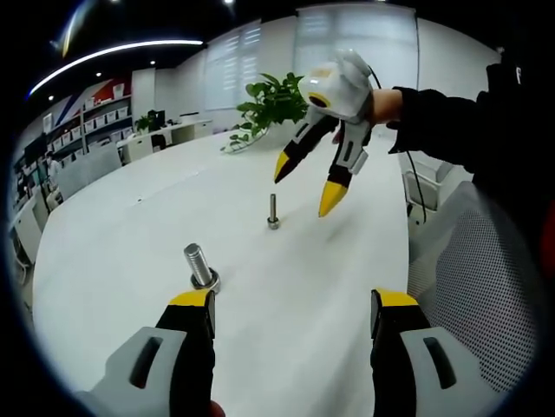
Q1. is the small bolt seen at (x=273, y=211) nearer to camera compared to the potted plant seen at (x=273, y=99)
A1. Yes

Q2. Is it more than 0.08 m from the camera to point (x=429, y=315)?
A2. Yes

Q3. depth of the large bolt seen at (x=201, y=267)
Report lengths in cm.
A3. 17.2 cm

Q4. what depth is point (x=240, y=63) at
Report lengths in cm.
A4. 263.1 cm

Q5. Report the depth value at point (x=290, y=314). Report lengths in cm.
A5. 17.9 cm

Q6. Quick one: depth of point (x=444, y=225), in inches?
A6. 8.8 in

